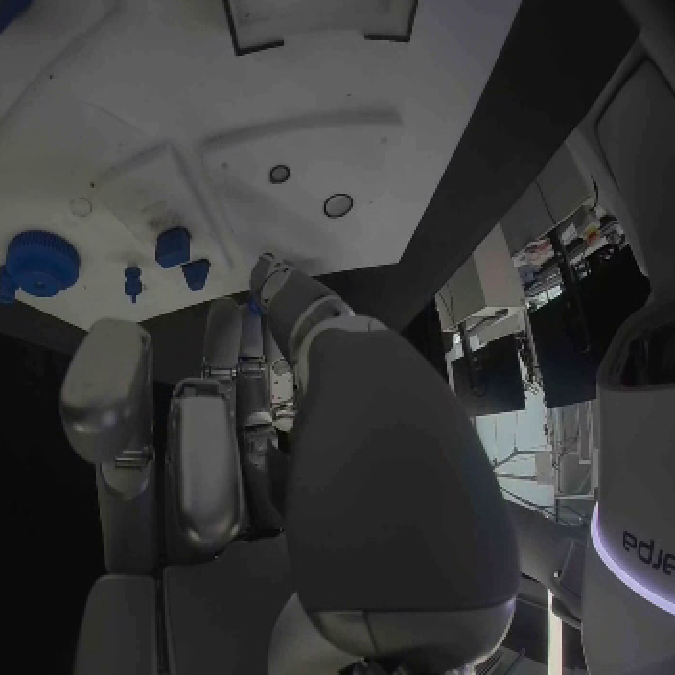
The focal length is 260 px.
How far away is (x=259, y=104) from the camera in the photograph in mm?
109

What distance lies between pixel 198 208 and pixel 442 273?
315mm

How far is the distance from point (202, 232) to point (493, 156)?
226 millimetres

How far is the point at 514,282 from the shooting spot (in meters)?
1.552

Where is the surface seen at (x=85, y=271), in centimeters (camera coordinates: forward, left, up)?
(14.7, 20.4, 5.4)

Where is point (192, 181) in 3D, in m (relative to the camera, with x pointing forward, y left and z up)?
(0.130, 0.082, 0.078)

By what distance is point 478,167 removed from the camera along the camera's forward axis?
0.598ft

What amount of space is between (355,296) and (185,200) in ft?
0.842

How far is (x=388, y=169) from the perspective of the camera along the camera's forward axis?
167mm

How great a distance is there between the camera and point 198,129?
0.351 feet

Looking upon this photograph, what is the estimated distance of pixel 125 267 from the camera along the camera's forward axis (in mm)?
167

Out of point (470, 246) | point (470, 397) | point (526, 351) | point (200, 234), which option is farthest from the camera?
point (526, 351)

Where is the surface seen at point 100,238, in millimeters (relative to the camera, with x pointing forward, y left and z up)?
(131, 165, 65)

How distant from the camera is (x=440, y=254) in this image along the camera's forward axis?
0.303 meters

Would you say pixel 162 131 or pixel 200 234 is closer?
pixel 162 131

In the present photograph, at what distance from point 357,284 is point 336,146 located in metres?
0.198

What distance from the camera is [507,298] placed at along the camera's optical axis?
151.2 centimetres

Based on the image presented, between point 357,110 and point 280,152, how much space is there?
0.046 meters

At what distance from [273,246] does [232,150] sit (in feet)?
0.302

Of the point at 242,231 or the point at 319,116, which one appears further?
the point at 242,231

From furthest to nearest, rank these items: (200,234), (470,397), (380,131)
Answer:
1. (470,397)
2. (200,234)
3. (380,131)

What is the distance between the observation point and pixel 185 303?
25.1cm

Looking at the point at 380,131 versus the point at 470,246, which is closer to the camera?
the point at 380,131
